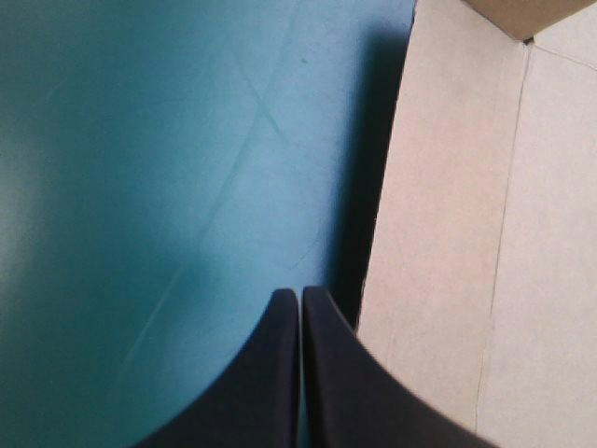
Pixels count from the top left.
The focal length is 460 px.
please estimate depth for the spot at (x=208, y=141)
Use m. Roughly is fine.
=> about 0.23 meters
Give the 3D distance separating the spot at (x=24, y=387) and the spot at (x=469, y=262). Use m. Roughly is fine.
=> about 0.23 meters
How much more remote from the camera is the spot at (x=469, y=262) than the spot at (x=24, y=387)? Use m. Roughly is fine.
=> about 0.07 meters
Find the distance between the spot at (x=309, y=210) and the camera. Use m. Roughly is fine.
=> about 0.24 meters
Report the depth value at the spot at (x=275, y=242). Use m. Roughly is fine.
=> about 0.24 meters
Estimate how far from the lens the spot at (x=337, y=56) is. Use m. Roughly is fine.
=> about 0.25 meters
